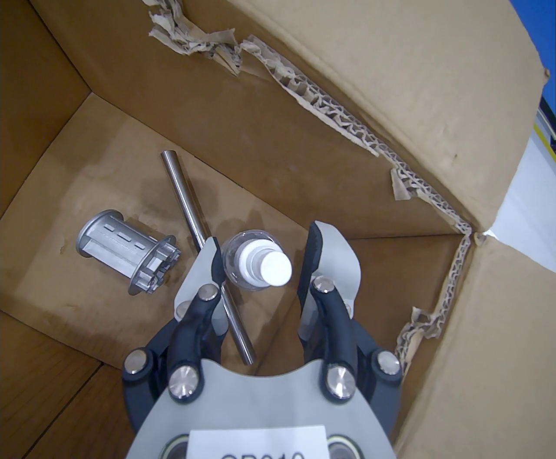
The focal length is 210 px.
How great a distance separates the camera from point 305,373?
0.199ft

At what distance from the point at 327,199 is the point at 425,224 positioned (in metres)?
0.067

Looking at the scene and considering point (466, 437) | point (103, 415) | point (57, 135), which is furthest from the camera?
point (57, 135)

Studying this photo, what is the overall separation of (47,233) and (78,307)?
76mm

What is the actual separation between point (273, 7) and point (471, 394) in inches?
7.99

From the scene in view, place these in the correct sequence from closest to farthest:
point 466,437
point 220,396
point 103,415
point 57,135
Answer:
point 220,396
point 466,437
point 103,415
point 57,135

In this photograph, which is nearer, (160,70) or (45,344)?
(160,70)

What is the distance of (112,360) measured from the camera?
0.194 m

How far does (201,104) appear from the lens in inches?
5.09

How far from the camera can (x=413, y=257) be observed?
0.140 metres

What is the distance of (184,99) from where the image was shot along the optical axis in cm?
13.4

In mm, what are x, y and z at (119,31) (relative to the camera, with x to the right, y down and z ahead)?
(-79, -105, 100)

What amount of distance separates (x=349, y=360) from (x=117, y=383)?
0.707ft

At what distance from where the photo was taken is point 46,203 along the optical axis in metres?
0.189

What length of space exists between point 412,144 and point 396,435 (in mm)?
143

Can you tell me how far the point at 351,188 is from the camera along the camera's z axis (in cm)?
13.4

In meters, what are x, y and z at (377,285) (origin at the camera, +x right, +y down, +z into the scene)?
(0.080, 0.042, 0.157)

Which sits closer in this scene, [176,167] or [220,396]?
[220,396]

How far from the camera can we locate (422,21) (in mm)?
92

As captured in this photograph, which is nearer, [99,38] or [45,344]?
[99,38]

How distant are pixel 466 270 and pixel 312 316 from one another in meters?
0.097

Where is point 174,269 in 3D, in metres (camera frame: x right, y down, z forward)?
(-0.098, 0.041, 0.215)

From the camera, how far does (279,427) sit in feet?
0.164
